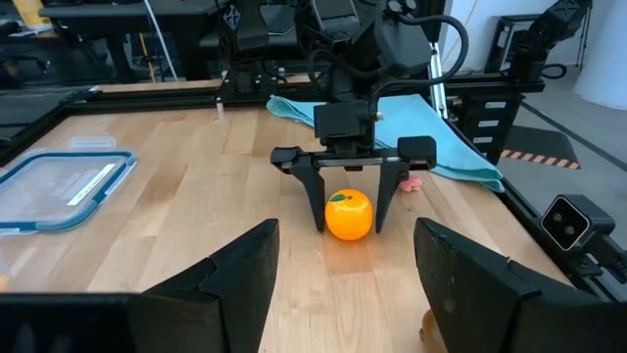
> Is the orange fruit at pixel column 349, row 206 right of the gripper or left of it? Format: JSON
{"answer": "right"}
> How far forward along the tool axis does the orange fruit at pixel column 349, row 206 sit relative to the gripper's fingertips? Report lengths in millimeters. Format: JSON
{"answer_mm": 204}
